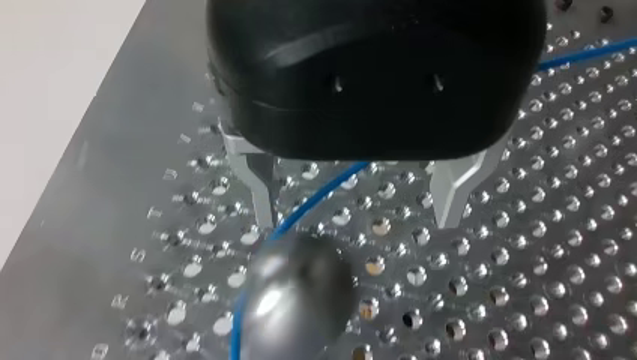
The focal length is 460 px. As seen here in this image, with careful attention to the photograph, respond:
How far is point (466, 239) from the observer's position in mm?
225

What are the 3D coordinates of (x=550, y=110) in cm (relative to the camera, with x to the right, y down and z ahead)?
(13.4, -5.0, 27.1)

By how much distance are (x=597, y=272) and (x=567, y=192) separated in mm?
44

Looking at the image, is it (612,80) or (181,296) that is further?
(612,80)

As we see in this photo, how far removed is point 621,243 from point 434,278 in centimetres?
10.7

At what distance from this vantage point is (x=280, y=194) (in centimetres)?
22.0

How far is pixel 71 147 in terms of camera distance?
8.43 inches

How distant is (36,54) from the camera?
0.234m

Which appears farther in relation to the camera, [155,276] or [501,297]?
[501,297]

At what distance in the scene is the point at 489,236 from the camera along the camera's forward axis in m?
0.228

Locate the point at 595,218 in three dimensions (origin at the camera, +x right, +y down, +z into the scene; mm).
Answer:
(144, 13, 243)

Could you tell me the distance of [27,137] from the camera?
21.3 cm

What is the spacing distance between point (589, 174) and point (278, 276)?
183 mm

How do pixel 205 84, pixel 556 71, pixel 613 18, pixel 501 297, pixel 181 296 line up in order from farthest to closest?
1. pixel 613 18
2. pixel 556 71
3. pixel 205 84
4. pixel 501 297
5. pixel 181 296

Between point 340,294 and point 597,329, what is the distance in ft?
0.408

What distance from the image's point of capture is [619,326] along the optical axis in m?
0.219

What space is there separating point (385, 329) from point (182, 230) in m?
0.100

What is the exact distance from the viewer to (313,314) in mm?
192

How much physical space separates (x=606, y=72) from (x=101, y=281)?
31.3cm

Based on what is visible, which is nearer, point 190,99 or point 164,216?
point 164,216

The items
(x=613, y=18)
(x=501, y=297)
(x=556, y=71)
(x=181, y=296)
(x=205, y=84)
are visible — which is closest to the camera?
(x=181, y=296)

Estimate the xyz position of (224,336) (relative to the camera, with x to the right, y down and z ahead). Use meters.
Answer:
(-0.041, 0.059, 0.189)

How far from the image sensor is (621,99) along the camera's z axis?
0.285 m
